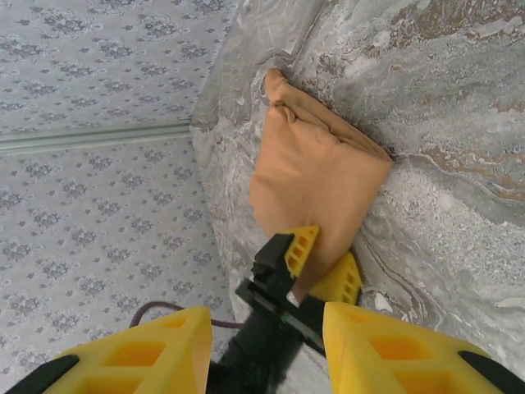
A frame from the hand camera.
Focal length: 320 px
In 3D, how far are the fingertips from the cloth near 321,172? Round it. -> Close to 0.22 m.
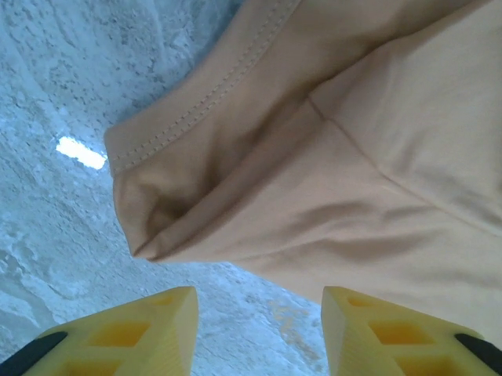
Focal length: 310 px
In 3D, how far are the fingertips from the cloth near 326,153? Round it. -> Close to 0.06 m.
